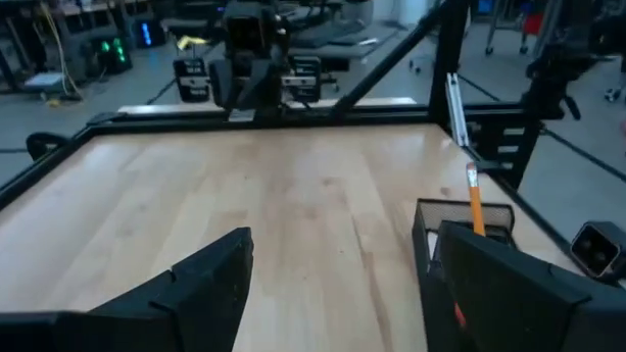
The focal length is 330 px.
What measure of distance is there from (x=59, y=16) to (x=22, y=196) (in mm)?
4620

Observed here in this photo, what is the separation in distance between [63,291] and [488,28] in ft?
20.272

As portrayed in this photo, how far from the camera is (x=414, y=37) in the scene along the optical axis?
62.3 cm

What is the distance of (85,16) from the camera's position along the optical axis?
4.368 meters

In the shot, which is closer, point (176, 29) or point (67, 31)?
point (176, 29)

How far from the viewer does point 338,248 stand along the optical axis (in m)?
0.386

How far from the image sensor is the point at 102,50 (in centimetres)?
436.4

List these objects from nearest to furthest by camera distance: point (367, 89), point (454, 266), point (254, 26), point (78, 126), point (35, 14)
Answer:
point (454, 266) → point (254, 26) → point (367, 89) → point (78, 126) → point (35, 14)

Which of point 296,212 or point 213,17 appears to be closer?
point 296,212

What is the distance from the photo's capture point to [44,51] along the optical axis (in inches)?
154.57

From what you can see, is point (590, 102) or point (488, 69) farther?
point (488, 69)

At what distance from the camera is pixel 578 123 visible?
2803 millimetres

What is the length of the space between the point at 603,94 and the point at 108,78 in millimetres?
5720

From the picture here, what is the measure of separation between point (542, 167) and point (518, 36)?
392.4 cm

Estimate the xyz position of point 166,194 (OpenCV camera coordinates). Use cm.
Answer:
(-21.6, 2.7, 48.7)

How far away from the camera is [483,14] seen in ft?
16.915

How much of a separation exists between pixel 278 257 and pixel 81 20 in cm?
541.8

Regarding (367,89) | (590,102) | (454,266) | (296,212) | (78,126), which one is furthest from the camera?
(590,102)

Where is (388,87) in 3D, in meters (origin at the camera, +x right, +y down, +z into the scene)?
(0.813, -0.957, 3.563)

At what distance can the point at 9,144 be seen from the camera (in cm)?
265.9

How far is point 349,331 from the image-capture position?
29.5 cm

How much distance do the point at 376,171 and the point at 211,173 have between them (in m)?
0.268

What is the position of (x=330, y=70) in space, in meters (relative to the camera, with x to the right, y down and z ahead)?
(0.057, -0.348, 1.094)
